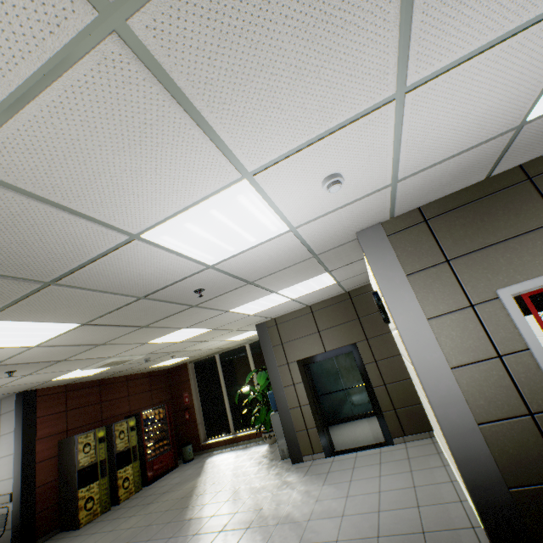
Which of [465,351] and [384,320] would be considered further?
[384,320]

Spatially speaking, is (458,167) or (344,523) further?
(344,523)

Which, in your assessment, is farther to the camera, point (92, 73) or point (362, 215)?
point (362, 215)

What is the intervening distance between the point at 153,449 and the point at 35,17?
407 inches

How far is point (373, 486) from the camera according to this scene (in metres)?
4.22

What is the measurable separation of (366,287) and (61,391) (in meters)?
8.62

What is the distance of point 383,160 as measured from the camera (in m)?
2.08

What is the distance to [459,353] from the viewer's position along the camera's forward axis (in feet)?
8.69

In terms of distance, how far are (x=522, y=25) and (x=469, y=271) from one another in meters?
2.01

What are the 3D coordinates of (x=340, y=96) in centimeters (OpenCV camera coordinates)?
(37, -93, 144)

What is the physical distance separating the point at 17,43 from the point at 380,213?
2885 millimetres

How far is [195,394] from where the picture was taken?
1059 centimetres

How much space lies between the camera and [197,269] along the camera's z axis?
2.96m

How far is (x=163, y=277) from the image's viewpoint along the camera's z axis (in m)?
2.91

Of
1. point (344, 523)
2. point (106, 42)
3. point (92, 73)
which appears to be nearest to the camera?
point (106, 42)

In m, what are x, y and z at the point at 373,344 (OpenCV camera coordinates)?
(2.31, 1.66, 6.12)

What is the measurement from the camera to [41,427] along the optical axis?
6.79m

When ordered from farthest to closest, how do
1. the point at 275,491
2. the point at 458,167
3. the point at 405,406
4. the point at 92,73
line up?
the point at 405,406 → the point at 275,491 → the point at 458,167 → the point at 92,73

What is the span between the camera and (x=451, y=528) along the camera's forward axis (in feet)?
9.61

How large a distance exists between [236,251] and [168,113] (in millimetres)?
1649

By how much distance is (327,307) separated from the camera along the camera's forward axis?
263 inches

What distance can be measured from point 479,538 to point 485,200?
3396 mm

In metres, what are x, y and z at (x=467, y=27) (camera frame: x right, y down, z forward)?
(0.93, -1.15, 1.29)
